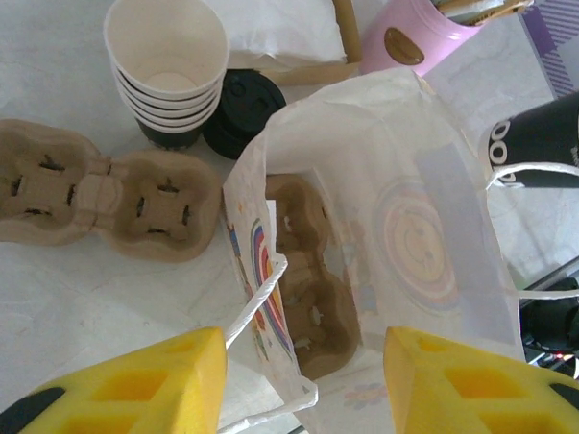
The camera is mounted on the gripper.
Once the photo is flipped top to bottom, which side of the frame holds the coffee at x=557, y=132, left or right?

right

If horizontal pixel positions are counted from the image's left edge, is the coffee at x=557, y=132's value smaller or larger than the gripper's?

larger

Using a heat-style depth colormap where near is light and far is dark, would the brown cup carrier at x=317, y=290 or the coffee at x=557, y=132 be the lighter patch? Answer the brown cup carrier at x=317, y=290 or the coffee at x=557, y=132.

the coffee

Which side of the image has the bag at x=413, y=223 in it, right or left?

right

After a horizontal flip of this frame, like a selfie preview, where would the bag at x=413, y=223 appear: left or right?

left

